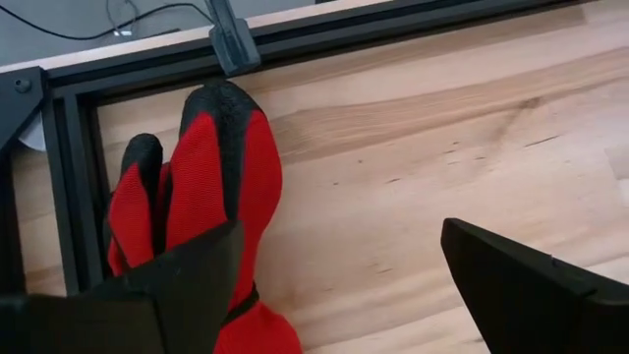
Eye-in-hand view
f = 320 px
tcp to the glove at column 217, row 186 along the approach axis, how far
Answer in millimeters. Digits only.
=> 26
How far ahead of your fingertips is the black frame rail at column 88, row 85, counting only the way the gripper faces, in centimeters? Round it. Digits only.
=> 10
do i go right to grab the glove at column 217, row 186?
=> no
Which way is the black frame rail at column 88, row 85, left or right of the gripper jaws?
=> left
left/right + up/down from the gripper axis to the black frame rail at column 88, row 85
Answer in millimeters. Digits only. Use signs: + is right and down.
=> -147, -44
